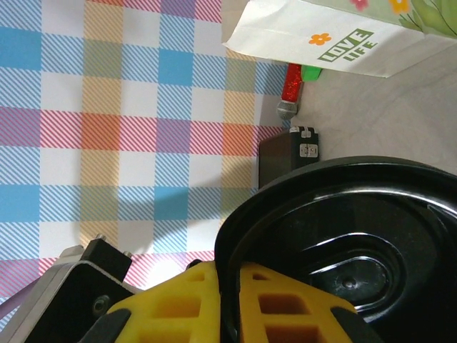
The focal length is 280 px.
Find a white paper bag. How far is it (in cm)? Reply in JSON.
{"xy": [294, 31], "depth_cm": 31.6}
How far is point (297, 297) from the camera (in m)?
0.070
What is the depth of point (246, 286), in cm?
7.3
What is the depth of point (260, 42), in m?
0.338
